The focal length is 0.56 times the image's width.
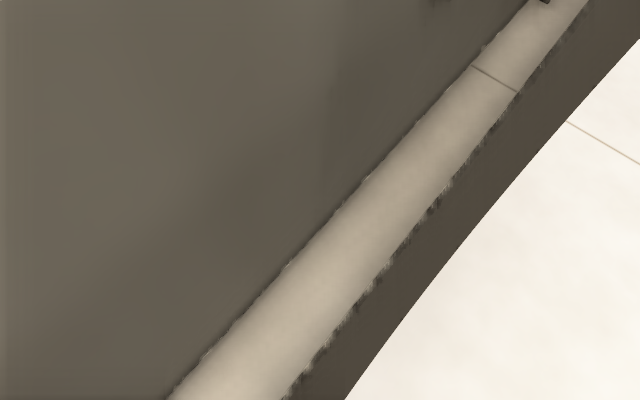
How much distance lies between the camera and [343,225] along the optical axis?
1.356 feet

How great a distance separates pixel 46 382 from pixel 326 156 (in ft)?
0.639

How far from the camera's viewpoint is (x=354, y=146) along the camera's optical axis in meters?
0.309

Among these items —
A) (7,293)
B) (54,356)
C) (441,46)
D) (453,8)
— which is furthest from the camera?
(441,46)

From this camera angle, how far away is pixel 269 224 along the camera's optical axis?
25.6 cm

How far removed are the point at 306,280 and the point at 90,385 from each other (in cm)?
22.2

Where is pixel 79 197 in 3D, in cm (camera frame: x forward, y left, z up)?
(10.4, 6.8, 0.1)

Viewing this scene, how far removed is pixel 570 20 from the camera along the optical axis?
606mm

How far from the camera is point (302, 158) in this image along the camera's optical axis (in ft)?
0.746

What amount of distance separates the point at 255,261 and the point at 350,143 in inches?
4.71

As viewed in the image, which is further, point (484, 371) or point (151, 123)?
point (484, 371)

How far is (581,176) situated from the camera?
1.530 feet

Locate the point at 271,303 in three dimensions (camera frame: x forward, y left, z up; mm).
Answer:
(370, 49, -104)

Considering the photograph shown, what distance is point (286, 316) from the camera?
36.5cm

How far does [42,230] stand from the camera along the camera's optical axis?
3.97 inches

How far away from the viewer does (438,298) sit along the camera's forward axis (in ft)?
1.259

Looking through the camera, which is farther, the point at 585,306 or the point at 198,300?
the point at 585,306

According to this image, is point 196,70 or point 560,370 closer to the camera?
point 196,70

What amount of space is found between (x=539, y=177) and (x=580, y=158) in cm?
7.2

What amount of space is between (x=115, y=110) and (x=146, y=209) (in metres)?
0.047

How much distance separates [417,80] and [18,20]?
322 mm

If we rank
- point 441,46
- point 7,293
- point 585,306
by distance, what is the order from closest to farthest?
point 7,293 < point 441,46 < point 585,306

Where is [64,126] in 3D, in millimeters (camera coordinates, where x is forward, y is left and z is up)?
(87, 61, 17)
